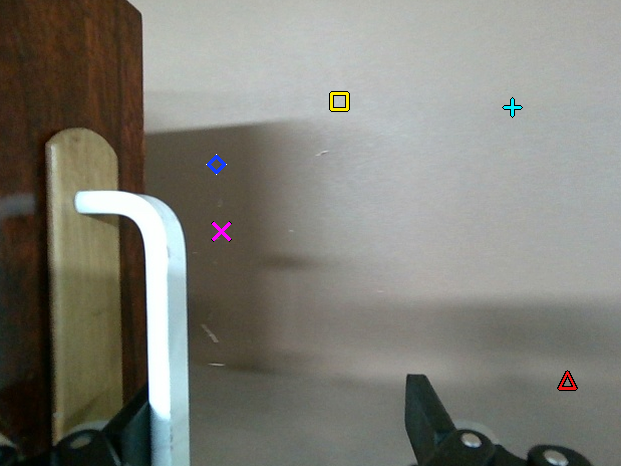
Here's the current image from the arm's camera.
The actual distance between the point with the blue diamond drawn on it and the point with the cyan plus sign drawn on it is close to 0.193 meters.
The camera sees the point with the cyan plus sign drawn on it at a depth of 0.226 meters.
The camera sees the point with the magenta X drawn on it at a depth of 0.275 meters.
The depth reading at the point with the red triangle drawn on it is 0.223 meters.
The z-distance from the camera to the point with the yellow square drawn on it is 0.251 meters.
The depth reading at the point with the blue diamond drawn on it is 0.274 meters.
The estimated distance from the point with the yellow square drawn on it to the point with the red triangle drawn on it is 0.218 meters.
